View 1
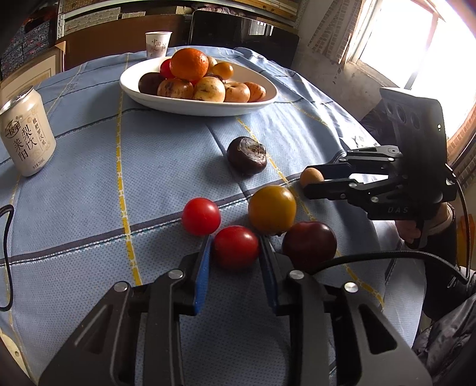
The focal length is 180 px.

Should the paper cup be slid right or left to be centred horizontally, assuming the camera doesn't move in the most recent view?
Right
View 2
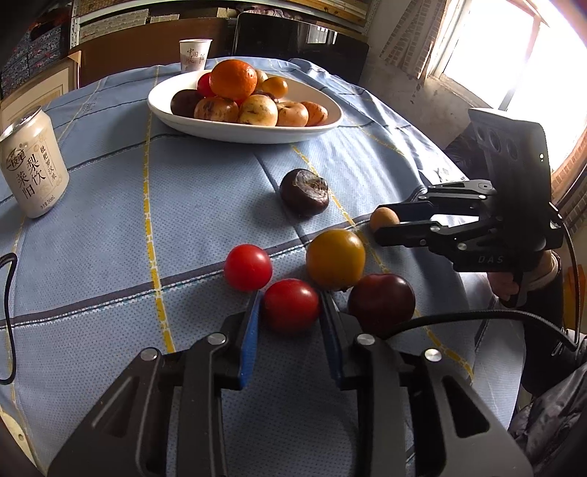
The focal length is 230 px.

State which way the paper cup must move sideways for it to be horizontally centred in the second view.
Right
